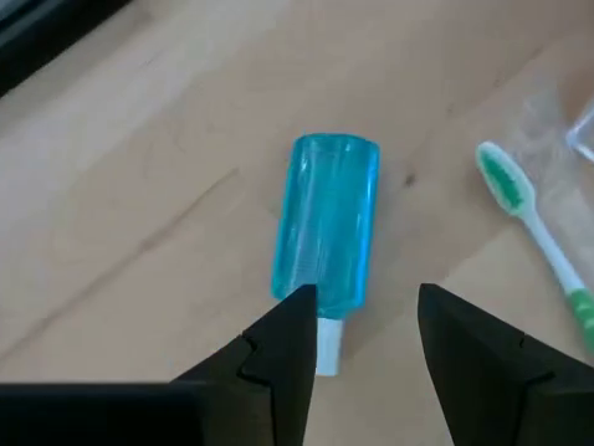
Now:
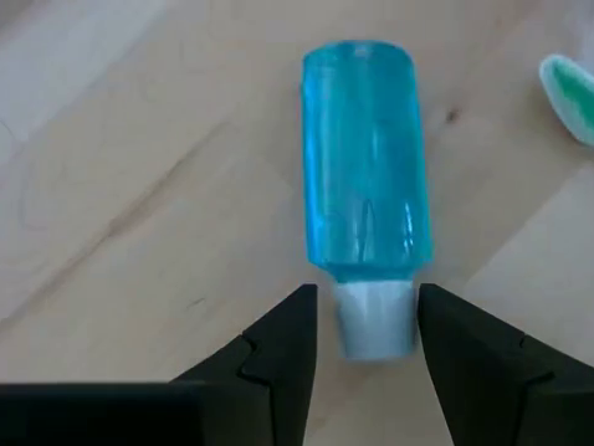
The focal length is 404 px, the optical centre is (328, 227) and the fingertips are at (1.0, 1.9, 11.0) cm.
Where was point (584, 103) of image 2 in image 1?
[503, 183]
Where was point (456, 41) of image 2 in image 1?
[417, 121]
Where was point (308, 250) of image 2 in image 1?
[274, 285]
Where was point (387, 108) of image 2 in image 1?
[349, 189]
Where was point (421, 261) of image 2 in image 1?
[352, 305]
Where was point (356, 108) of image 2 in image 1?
[327, 187]
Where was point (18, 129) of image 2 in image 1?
[77, 163]
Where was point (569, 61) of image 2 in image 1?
[497, 149]
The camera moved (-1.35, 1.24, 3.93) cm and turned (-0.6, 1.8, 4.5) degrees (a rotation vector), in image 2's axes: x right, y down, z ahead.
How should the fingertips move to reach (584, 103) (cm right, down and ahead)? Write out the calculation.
In image 1: (503, 183)
Lens distortion: small
Without the rotation = (503, 183) rotated by (0.6, -1.8, -4.5) degrees = (484, 166)
Disparity in x = 484 - 584 = -100 px
Pixels from centre = 484 - 328 = 156 px
Depth = (focal length * move right - pixels from centre * move ahead) / disparity = (404 * (-1.35) - 156 * 3.93) / (-100) = (-545.4 - 613.08) / (-100) = -1158.48 / (-100) = 11.6 cm
Right of the camera = (x - centre x) * depth / focal length = (584 - 328) * 11.6 / 404 = 7.4 cm
Down from the camera = (y - centre y) * depth / focal length = (103 - 227) * 11.6 / 404 = -3.6 cm
From the fingertips = (right, down, depth) - fingertips = (7.4, -3.6, 11.6) - (1.0, 1.9, 11.0) = (6.4, -5.5, 0.6) cm
Would the fingertips close on that exact spot? no
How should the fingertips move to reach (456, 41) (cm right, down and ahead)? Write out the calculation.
In image 1: (417, 121)
Lens distortion: small
Without the rotation = (417, 121) rotated by (0.6, -1.8, -4.5) degrees = (395, 111)
Disparity in y = 111 - 41 = 70 px
Pixels from centre = 111 - 227 = -116 px
Depth = (focal length * move down - pixels from centre * move ahead) / disparity = (404 * 1.24 - (-116) * 3.93) / 70 = (500.96 - (-455.88)) / 70 = 956.84 / 70 = 13.7 cm
Right of the camera = (x - centre x) * depth / focal length = (456 - 328) * 13.7 / 404 = 4.3 cm
Down from the camera = (y - centre y) * depth / focal length = (41 - 227) * 13.7 / 404 = -6.3 cm
From the fingertips = (right, down, depth) - fingertips = (4.3, -6.3, 13.7) - (1.0, 1.9, 11.0) = (3.3, -8.2, 2.7) cm
Would the fingertips close on that exact spot? no
